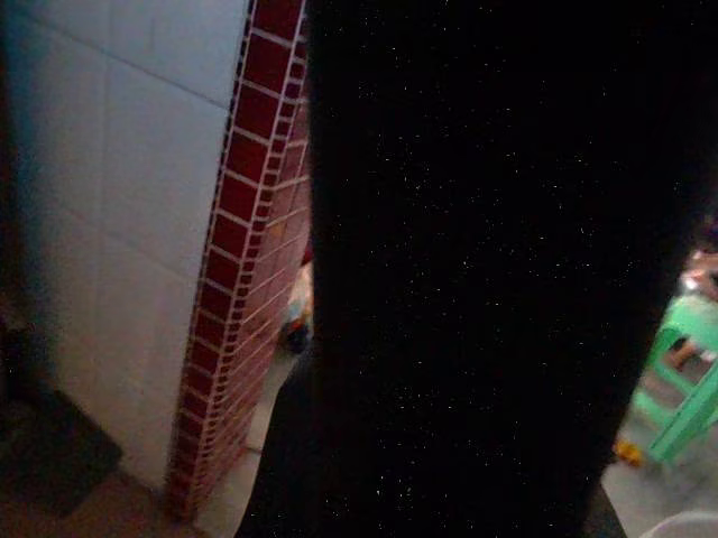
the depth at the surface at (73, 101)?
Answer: 52.7 cm.
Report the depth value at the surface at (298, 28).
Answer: 38.0 cm.
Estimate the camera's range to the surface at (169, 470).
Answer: 73.9 cm.
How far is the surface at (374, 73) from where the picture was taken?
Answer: 6.1 cm.
